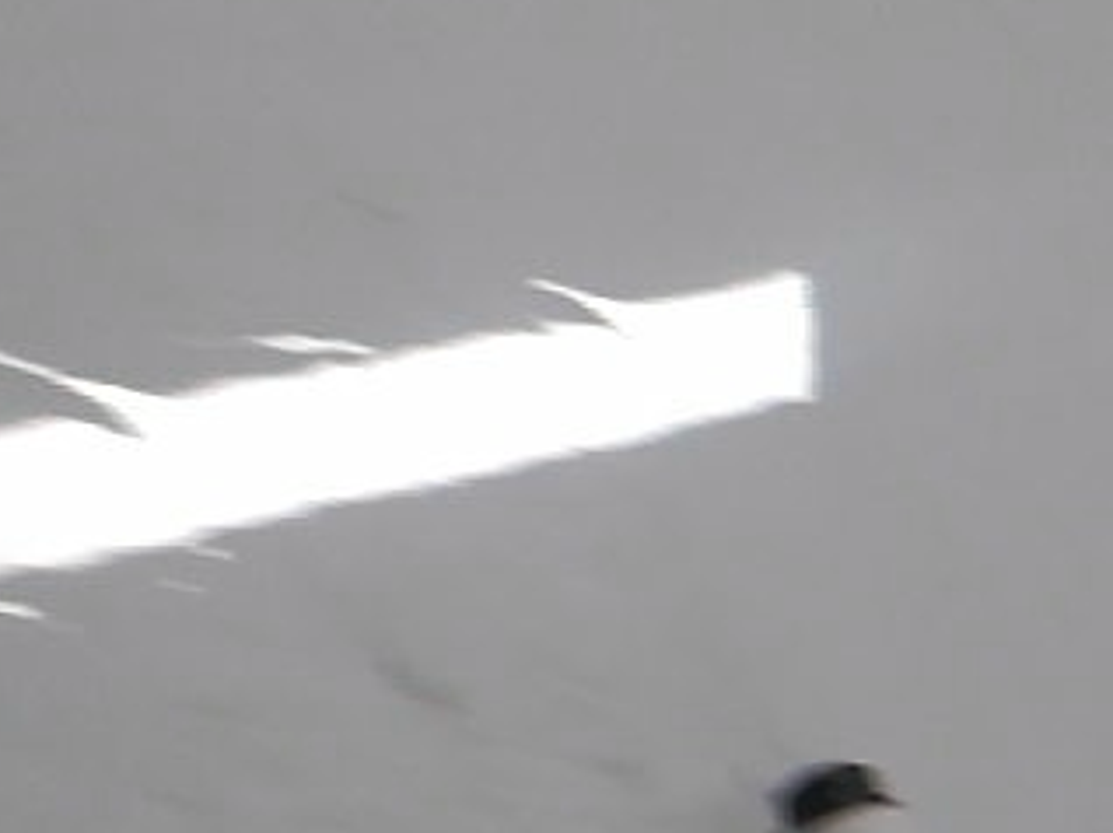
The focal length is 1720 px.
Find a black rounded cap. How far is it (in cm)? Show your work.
Location: (834, 789)
Endpoints: (780, 806), (881, 777)
Apparent size = √((881 − 780)² + (806 − 777)²) = 105 px
Actual size ≈ 1.4 cm
Depth = focal length × actual size ÷ apparent size = 1720 × 1.4 ÷ 105 = 22.9 cm
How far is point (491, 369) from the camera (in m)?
0.239
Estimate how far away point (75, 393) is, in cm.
21.9
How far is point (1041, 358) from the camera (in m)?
0.274
